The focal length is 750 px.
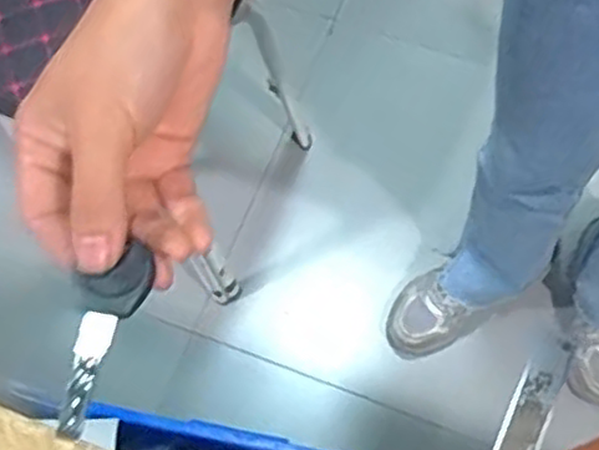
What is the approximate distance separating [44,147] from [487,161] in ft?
1.972

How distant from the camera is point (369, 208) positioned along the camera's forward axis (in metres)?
1.214

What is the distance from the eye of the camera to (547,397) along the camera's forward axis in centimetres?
32.6

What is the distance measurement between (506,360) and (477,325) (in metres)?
0.068

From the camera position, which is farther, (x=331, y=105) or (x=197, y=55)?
(x=331, y=105)

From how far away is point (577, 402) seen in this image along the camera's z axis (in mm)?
1033

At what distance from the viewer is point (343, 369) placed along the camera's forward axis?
1109mm

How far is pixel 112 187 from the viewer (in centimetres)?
27.0

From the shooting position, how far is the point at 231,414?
3.527 feet

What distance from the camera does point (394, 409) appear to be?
3.510ft

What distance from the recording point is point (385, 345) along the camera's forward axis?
1.120 metres

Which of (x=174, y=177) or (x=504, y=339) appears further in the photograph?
(x=504, y=339)

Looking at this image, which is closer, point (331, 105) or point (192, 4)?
point (192, 4)

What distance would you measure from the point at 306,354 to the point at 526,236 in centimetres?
38.3

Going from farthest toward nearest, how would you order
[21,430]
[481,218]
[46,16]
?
[481,218], [46,16], [21,430]

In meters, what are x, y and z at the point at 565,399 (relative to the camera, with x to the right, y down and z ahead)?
(0.374, 0.245, 1.030)

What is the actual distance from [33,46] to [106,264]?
55.1cm

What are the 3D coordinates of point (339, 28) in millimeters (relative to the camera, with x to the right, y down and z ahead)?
(73, -356, 1356)

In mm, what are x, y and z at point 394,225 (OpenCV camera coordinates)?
(153, 0, 1197)

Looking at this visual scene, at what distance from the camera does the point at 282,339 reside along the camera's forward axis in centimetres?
112.6

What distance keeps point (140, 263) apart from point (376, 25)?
46.84 inches

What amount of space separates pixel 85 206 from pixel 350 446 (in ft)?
2.782

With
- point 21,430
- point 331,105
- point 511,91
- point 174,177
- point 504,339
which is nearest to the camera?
point 174,177
